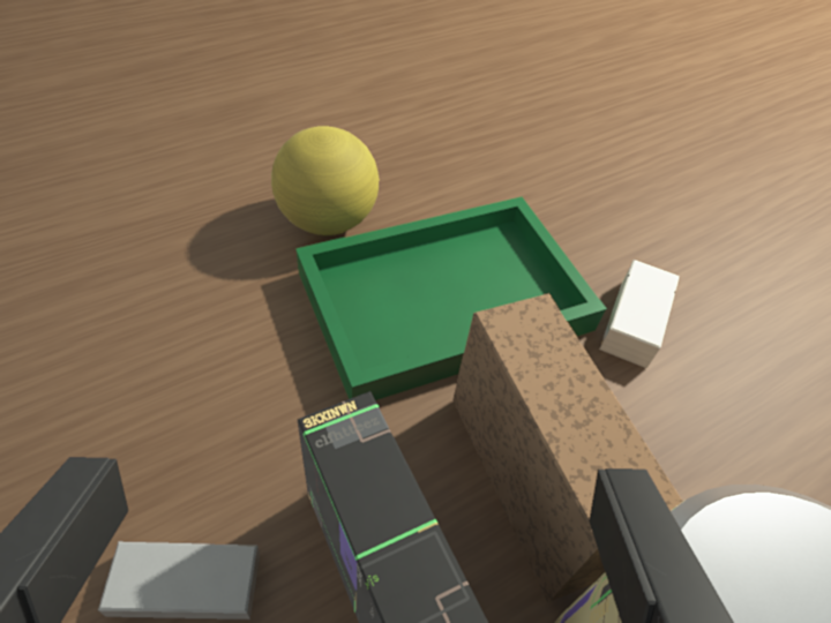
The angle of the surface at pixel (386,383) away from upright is 0°.
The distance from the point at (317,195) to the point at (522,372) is 14.5 cm.
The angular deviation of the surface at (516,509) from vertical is 0°.
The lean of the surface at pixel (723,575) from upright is 90°.
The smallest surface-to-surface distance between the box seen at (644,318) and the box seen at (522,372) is 4.9 cm.
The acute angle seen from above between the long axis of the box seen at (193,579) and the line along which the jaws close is 1°.
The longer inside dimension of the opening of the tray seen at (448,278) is 11.8 cm.
